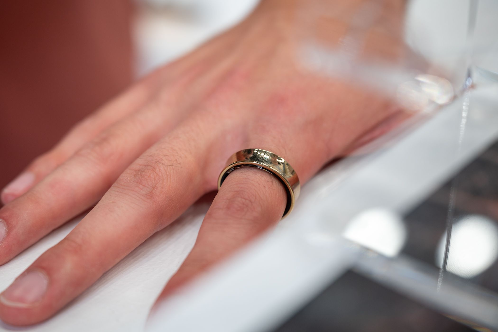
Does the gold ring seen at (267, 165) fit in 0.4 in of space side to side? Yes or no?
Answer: No
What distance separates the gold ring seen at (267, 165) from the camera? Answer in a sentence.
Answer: The depth at the gold ring seen at (267, 165) is 6.7 in.
